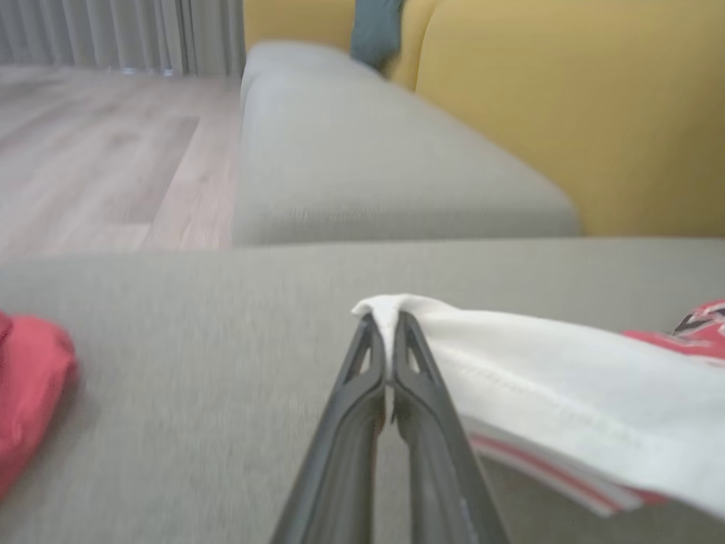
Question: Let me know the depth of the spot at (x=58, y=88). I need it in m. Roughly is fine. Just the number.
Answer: 2.4

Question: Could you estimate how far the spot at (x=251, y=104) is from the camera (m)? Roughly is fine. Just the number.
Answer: 1.0

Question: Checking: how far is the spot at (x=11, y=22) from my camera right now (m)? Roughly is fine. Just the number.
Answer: 2.8

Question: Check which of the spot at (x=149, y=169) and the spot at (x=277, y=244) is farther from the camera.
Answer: spot at (x=149, y=169)

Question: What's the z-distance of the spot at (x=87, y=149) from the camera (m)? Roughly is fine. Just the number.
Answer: 1.6

